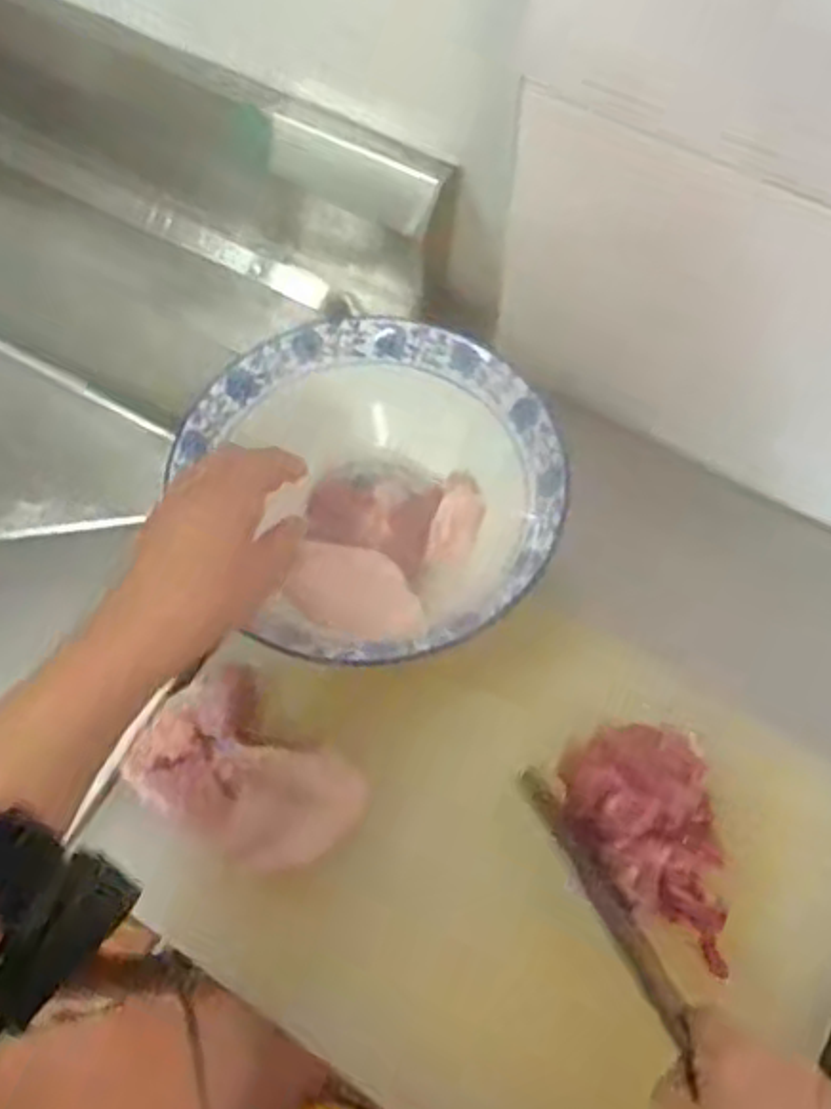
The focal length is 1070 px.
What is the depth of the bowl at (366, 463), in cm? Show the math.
Edges: (164, 478), (570, 478)
True size ≈ 23.5 cm
Size in the image = 570 − 164 = 406 px
Depth = focal length × true size ÷ size in the image = 1070 × 23.5 ÷ 406 = 61.9 cm
